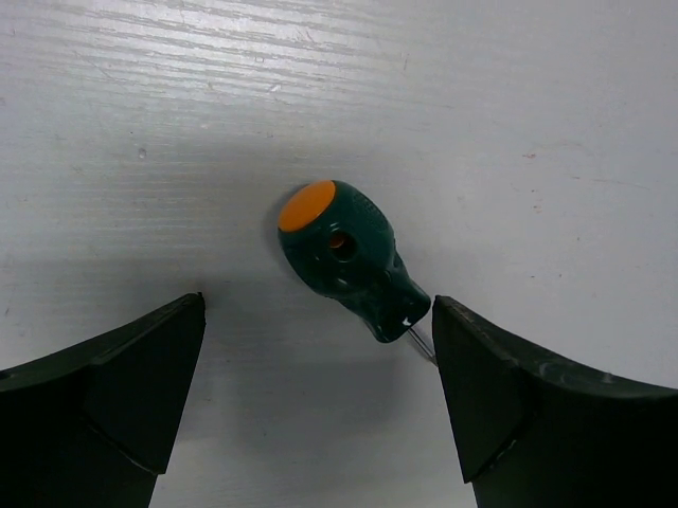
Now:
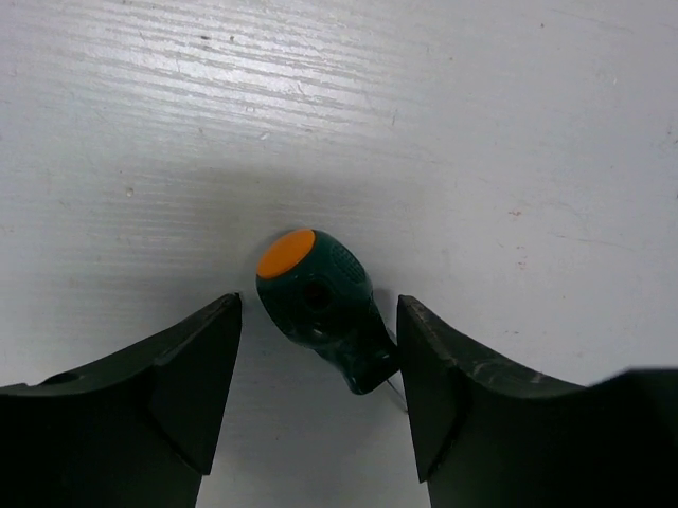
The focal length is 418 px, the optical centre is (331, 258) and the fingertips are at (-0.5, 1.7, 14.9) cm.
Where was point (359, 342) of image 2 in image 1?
[384, 290]
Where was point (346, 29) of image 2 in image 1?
out of view
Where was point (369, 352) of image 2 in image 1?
[394, 300]
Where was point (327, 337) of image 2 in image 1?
[353, 286]
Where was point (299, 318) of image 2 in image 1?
[324, 269]
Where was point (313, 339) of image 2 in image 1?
[338, 289]
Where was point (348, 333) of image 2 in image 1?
[373, 282]
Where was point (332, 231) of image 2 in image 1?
[349, 182]
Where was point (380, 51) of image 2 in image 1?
out of view
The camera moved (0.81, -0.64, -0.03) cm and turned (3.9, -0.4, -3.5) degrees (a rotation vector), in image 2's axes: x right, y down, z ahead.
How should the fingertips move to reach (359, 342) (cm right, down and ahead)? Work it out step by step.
Same point in image 1: (384, 290)
Lens distortion: small
Without the rotation = (384, 290) rotated by (-3.9, 0.4, 3.5) degrees = (384, 322)
Shift in x = 384 − 359 = 25 px
Pixels from centre = 384 − 331 = 53 px
Depth = (focal length × move right − pixels from centre × move ahead) ÷ shift = (418 × 0.81 − 53 × (-0.03)) ÷ 25 = (338.58 − (-1.59)) ÷ 25 = 340.17 ÷ 25 = 13.6 cm
Right of the camera = (x − centre x) × depth ÷ focal length = (359 − 331) × 13.6 ÷ 418 = 0.9 cm
Down from the camera = (y − centre y) × depth ÷ focal length = (342 − 258) × 13.6 ÷ 418 = 2.7 cm
From the fingertips = (right, down, depth) − fingertips = (0.9, 2.7, 13.6) − (-0.5, 1.7, 14.9) = (1.4, 1.0, -1.3) cm
Between the fingers? yes
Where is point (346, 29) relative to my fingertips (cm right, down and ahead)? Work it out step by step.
Same point in image 1: out of view, so can't triangulate
Depth ≈ 13.6 cm
Right of the camera = (x − centre x) × depth ÷ focal length = (346 − 331) × 13.6 ÷ 418 = 0.5 cm
Down from the camera = (y − centre y) × depth ÷ focal length = (29 − 258) × 13.6 ÷ 418 = -7.5 cm
From the fingertips = (right, down, depth) − fingertips = (0.5, -7.5, 13.6) − (-0.5, 1.7, 14.9) = (1.0, -9.2, -1.3) cm
Between the fingers? no
